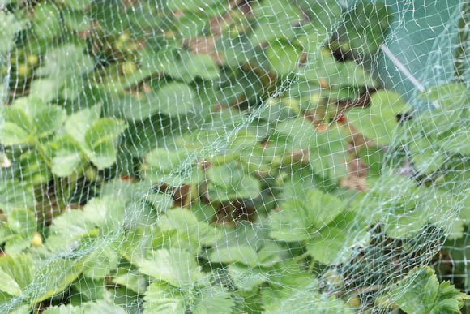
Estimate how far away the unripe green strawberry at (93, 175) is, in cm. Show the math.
Edges: (84, 174), (98, 174)
Physical span ≈ 1.9 cm
Span in the image = 98 - 84 = 14 px
Focal length ≈ 1480 px
Depth = focal length * physical span / span in the image = 1480 * 1.9 / 14 = 200.9 cm
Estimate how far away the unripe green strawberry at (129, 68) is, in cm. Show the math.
Edges: (121, 67), (136, 67)
Physical span ≈ 2.1 cm
Span in the image = 136 - 121 = 15 px
Depth = focal length * physical span / span in the image = 1480 * 2.1 / 15 = 207.2 cm
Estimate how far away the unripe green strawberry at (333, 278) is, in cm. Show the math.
Edges: (322, 277), (342, 277)
Physical span ≈ 2.3 cm
Span in the image = 342 - 322 = 20 px
Depth = focal length * physical span / span in the image = 1480 * 2.3 / 20 = 170.2 cm
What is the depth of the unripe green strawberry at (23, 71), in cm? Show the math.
Edges: (23, 63), (23, 77)
Physical span ≈ 2.0 cm
Span in the image = 77 - 63 = 14 px
Depth = focal length * physical span / span in the image = 1480 * 2.0 / 14 = 211.4 cm
